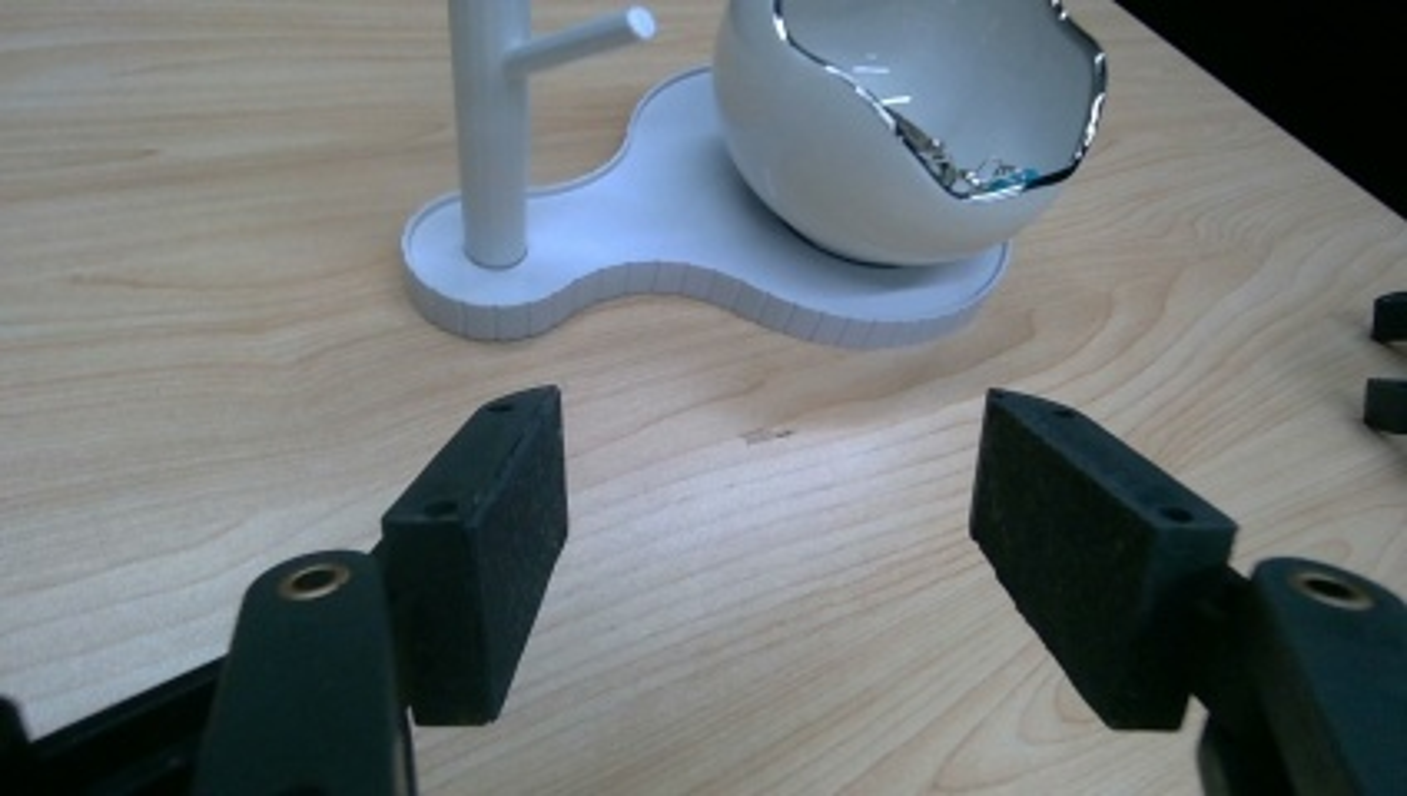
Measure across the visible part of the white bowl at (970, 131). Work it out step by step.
Actual span ≈ 12.7 cm
Opposite edges: (725, 132), (1093, 132)
Span in pixels = 1093 - 725 = 368 px
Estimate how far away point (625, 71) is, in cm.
34.3
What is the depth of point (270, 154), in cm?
25.9
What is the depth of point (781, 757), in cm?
17.9
